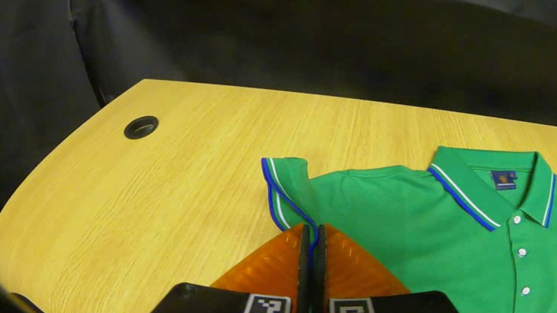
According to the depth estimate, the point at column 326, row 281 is 0.076 m from the camera.
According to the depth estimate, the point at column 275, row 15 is 0.312 m from the camera.
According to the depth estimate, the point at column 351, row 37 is 0.300 m from the camera.
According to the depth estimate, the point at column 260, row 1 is 0.302 m from the camera.
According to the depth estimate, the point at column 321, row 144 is 0.269 m from the camera.
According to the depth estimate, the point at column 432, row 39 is 0.256 m from the camera.
